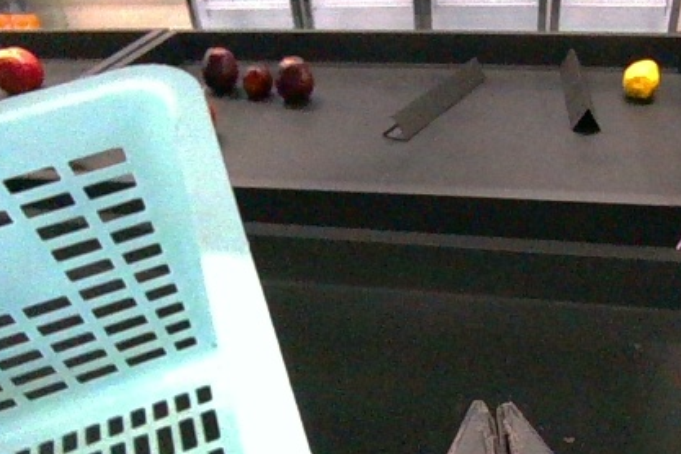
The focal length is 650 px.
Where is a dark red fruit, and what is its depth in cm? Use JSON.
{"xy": [219, 61], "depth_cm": 134.6}
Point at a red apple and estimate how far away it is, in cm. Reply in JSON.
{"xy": [17, 69], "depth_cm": 136.6}
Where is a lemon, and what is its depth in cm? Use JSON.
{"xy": [644, 72], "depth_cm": 124.2}
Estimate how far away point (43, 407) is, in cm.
39.8
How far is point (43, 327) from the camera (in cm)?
36.4
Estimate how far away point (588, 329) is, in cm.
74.0
